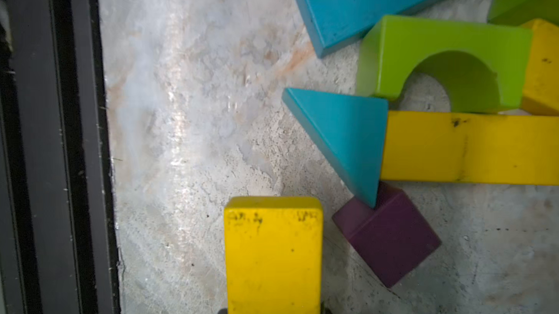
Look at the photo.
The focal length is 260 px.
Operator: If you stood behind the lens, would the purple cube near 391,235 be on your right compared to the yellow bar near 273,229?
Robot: yes
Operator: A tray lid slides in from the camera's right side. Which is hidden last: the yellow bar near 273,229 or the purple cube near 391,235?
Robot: the yellow bar
